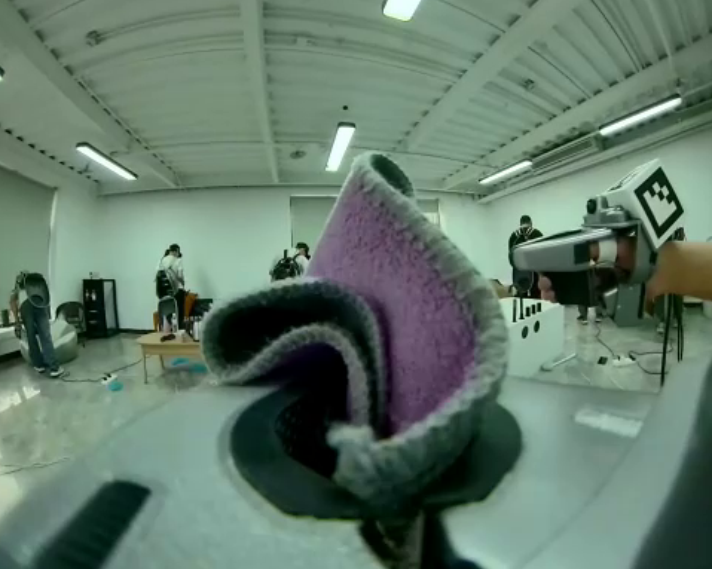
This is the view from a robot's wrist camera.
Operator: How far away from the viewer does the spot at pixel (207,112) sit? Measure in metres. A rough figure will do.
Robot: 1.76 m
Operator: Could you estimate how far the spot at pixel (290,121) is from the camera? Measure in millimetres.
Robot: 2200 mm
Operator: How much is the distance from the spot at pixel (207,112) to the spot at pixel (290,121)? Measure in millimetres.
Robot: 986 mm
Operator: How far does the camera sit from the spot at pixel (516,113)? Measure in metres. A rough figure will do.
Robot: 1.97 m
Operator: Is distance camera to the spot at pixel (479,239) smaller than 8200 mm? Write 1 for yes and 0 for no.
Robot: 1
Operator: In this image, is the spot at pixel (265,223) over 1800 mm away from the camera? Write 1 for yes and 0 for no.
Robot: 1
